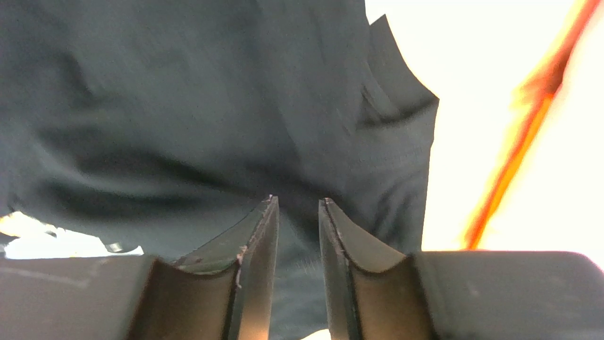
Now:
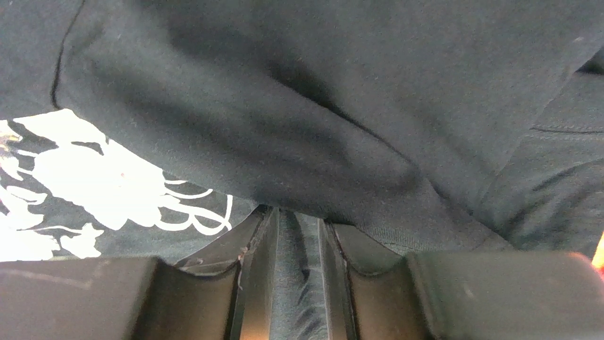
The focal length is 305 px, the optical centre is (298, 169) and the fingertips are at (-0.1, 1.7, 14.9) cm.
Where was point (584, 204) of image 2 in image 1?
[410, 207]
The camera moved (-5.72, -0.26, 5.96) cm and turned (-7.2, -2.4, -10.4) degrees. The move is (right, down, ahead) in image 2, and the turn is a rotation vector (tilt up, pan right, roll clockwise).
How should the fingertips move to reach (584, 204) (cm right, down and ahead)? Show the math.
In image 1: (410, 207)
Lens distortion: small
Without the rotation = (410, 207) rotated by (7.2, 2.4, 10.4) degrees = (418, 190)
Shift in x = 418 − 584 = -166 px
Pixels from centre = 418 − 298 = 120 px
Depth = (focal length × move right − pixels from centre × move ahead) ÷ shift = (305 × (-5.72) − 120 × 5.96) ÷ (-166) = (-1744.6 − 715.2) ÷ (-166) = -2459.8 ÷ (-166) = 14.8 cm
Right of the camera ≈ 14.1 cm
Down from the camera ≈ 1.7 cm
From the fingertips = (right, down, depth) − fingertips = (14.1, 1.7, 14.8) − (-0.1, 1.7, 14.9) = (14.2, 0.0, -0.1) cm
Is that point where the fingertips would close? no
